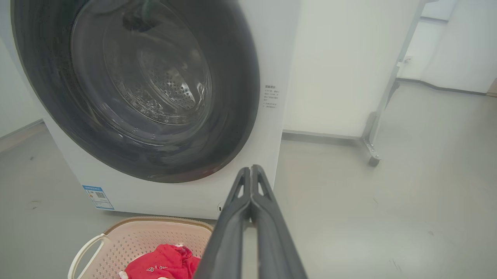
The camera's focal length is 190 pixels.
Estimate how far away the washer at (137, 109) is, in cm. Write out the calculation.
Physical size ≈ 49.3 cm
Edge pixels: (40, 109), (283, 109)
Apparent size = 283 - 40 = 243 px
Depth = focal length × physical size / apparent size = 190 × 49.3 / 243 = 38.5 cm
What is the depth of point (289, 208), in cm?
68.8
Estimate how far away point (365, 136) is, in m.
1.01
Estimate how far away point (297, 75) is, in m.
0.87
